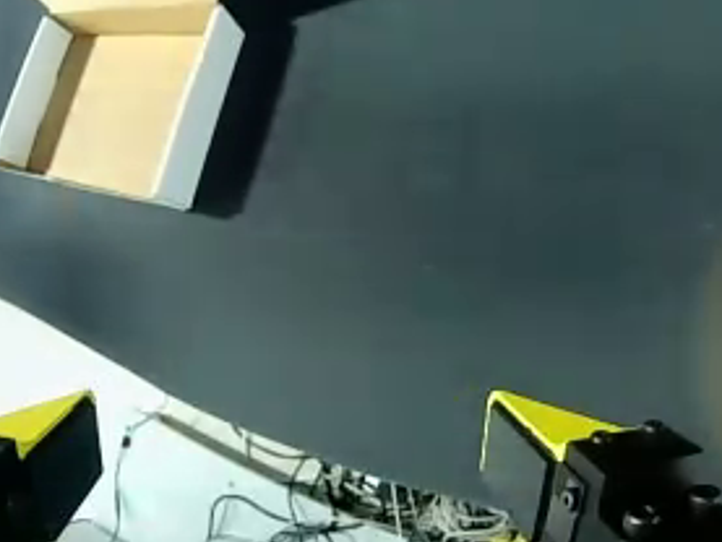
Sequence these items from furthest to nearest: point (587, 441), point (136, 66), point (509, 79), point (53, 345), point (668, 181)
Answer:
point (53, 345)
point (136, 66)
point (509, 79)
point (668, 181)
point (587, 441)

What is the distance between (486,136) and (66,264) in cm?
33.6

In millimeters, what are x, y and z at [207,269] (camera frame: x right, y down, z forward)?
(-105, 0, 367)

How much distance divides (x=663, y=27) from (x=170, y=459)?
1.136m

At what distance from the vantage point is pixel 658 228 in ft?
0.968

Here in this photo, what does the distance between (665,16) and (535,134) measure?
133mm

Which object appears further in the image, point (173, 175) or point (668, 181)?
point (173, 175)

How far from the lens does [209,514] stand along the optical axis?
3.418 ft

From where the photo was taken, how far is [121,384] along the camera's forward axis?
4.082 feet

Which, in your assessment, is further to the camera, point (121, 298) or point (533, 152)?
point (121, 298)

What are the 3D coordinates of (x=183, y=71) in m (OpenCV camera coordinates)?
(-0.137, -0.154, 0.392)

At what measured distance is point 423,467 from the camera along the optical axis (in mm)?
317

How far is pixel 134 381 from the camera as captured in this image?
1231 mm

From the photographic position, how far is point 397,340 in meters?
0.329

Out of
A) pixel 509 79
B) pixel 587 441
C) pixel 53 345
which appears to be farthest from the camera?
pixel 53 345

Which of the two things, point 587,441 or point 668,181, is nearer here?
point 587,441

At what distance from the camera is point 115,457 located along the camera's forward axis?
1141mm

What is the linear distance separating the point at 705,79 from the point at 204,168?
354mm

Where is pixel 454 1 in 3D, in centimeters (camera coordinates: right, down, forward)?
(6.9, -18.2, 34.1)

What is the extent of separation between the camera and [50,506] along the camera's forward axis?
80 millimetres

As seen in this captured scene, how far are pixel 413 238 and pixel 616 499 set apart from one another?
0.267 metres

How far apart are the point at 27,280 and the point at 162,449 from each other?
78.7 cm

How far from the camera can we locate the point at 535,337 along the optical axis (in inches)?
12.14
